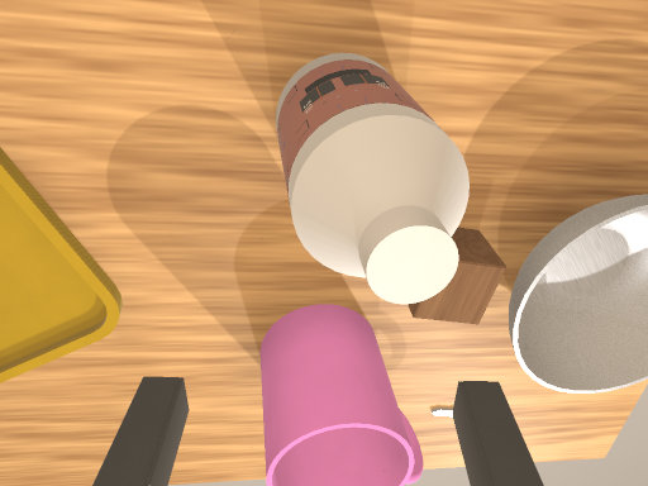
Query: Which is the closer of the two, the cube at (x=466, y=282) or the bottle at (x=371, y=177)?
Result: The nearer one is the bottle.
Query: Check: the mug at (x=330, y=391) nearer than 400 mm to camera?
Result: yep
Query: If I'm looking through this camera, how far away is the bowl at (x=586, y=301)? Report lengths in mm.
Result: Close to 378 mm.
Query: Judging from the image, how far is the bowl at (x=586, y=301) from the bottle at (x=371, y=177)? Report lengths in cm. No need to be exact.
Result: I get 27 cm.
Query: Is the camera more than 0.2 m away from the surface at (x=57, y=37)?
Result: yep
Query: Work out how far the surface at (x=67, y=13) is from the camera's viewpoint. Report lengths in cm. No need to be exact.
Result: It's 24 cm away.
